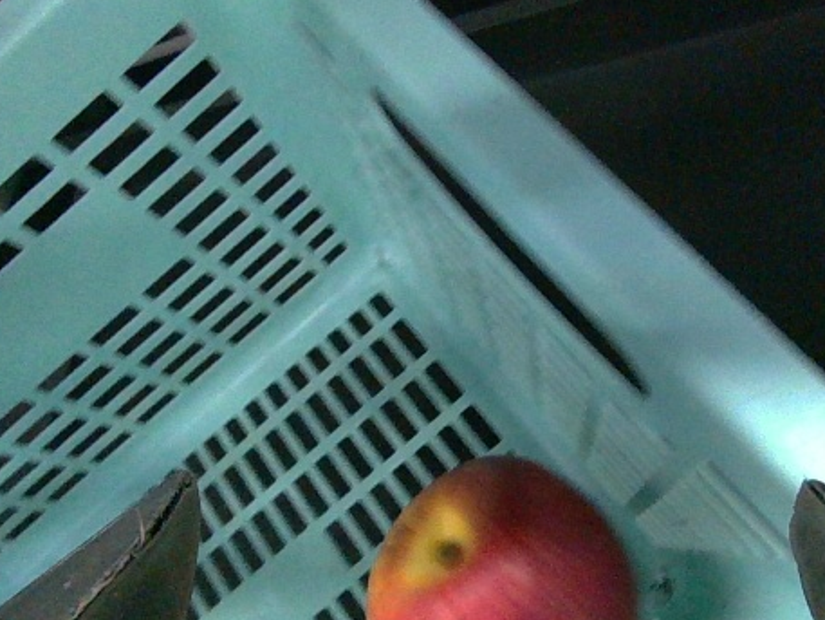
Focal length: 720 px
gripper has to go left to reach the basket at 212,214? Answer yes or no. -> Yes
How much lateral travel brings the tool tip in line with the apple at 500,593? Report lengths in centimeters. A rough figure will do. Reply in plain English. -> Just about 1cm to the right.
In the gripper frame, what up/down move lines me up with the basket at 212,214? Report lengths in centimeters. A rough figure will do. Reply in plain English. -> You'd move 3cm down.
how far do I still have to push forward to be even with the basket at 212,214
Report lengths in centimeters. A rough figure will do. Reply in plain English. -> Around 19cm forward.
